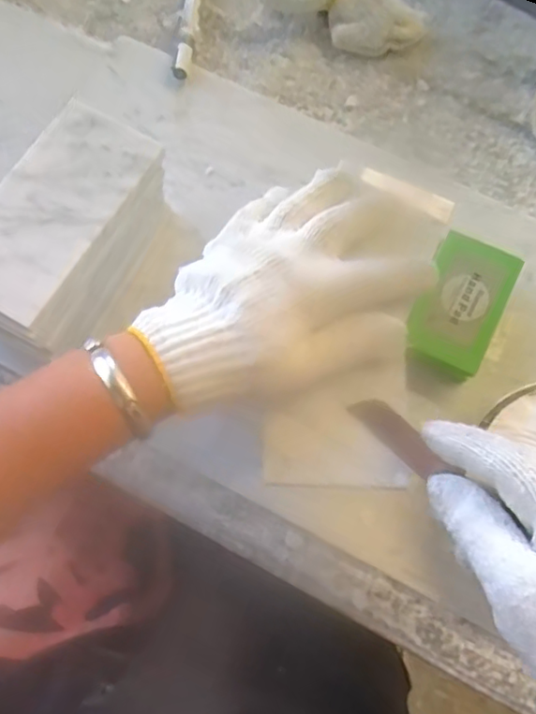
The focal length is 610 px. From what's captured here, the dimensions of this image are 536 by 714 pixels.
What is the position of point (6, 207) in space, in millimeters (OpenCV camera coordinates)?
(-173, -99, 406)

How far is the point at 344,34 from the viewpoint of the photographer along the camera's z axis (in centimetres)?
53.9

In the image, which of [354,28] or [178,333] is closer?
[178,333]

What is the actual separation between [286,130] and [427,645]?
1.369 feet

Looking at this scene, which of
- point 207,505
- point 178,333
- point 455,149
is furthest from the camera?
point 455,149

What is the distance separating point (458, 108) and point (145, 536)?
1.573 feet

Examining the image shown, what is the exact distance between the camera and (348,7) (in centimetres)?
53.0

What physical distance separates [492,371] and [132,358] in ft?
0.901

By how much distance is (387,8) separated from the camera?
52.3 cm

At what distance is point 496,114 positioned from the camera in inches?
20.82

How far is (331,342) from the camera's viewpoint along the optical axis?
0.317 metres

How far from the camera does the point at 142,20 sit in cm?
56.8

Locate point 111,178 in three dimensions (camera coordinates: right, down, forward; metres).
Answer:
(-0.104, -0.119, 0.406)

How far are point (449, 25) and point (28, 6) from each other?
38.6 centimetres

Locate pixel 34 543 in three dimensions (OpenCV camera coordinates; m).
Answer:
(-0.194, 0.155, 0.507)

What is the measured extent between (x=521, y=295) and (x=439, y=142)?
153 mm

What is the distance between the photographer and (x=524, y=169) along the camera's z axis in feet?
1.678

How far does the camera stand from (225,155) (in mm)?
514

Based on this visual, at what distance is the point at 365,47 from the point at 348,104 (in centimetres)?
5.3

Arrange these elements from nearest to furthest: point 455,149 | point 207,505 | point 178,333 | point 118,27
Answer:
point 178,333 → point 207,505 → point 455,149 → point 118,27

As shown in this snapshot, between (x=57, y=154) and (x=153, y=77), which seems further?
(x=153, y=77)

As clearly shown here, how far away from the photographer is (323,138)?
528 millimetres

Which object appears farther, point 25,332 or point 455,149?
point 455,149
